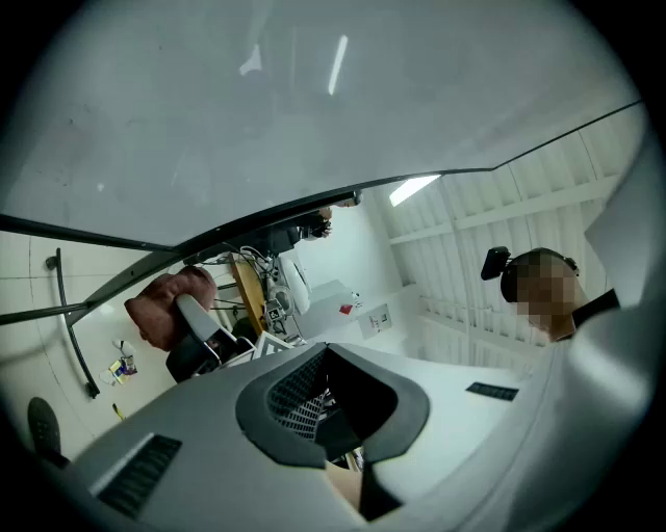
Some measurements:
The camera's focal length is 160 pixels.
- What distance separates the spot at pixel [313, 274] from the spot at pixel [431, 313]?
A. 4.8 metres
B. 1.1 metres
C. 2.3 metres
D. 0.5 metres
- C
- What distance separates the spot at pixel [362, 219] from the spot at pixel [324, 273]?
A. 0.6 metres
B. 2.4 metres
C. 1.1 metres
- C
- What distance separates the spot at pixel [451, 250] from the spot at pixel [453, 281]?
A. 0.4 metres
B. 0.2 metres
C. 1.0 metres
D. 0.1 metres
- A
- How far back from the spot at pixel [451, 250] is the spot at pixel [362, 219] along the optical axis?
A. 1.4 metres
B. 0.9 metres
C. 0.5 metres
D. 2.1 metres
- B
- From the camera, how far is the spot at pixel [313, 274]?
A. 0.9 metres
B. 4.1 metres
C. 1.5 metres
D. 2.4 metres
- D
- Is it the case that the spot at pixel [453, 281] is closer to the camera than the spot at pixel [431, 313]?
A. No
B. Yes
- B
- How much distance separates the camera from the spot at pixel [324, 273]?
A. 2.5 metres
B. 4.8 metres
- A
